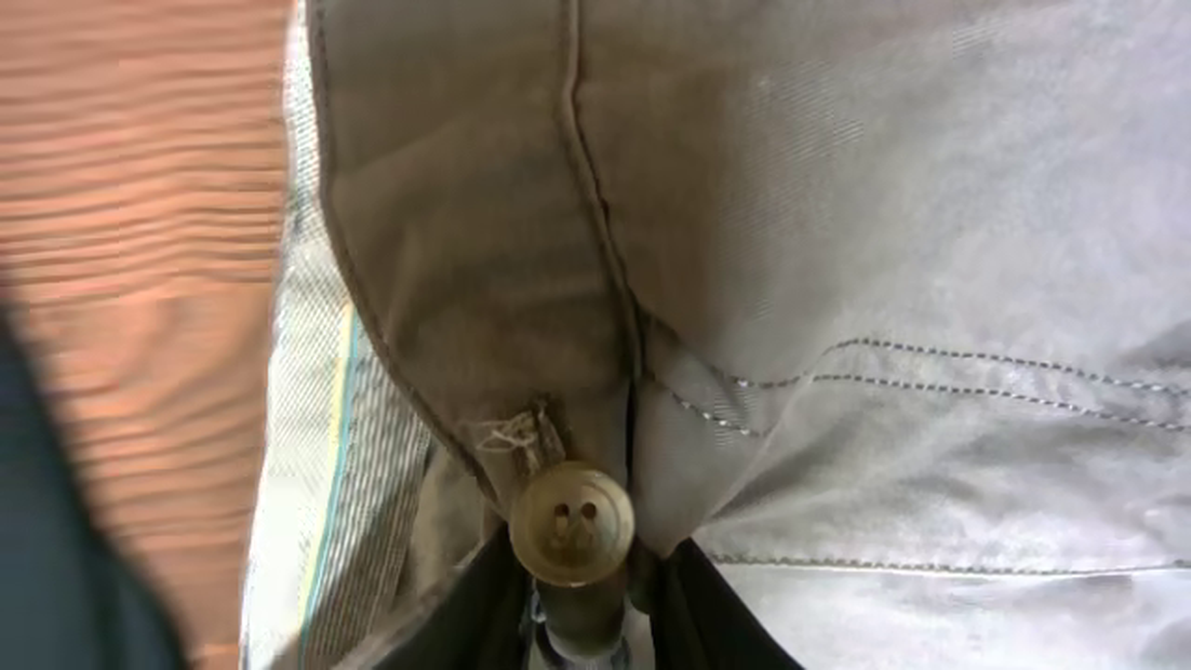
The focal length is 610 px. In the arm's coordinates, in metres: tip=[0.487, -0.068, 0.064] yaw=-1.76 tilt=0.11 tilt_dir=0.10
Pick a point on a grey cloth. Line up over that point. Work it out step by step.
Grey cloth: pixel (804, 214)
Spot straight below the gripper: (602, 405)
Error right in the picture ≈ 0.046 m
Error up in the picture ≈ 0.043 m
Picture right, in the arm's axes = (cos(yaw), sin(yaw)) = (cos(-1.76), sin(-1.76)) = (-0.188, -0.982)
Picture up, in the arm's axes = (-sin(yaw), cos(yaw)) = (0.982, -0.188)
Move = error right × picture right + error up × picture up = 0.046 × (-0.188, -0.982) + 0.043 × (0.982, -0.188) = (0.034, -0.053) m
New position = tip + move = (0.487, -0.068) + (0.034, -0.053) = (0.521, -0.121) m
Distance to move = √(0.034² + (-0.053)²) = 0.063 m
Lined up to begin with (within 0.02 m)? 0.063 ≥ 0.02, so no
